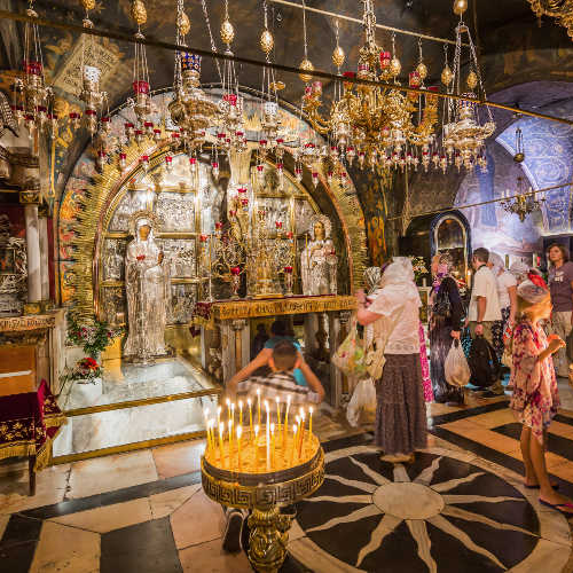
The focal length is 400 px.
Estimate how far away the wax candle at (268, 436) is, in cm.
187.1
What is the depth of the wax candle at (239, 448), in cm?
202.1
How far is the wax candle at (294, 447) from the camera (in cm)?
210.4
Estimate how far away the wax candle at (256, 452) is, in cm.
206.1
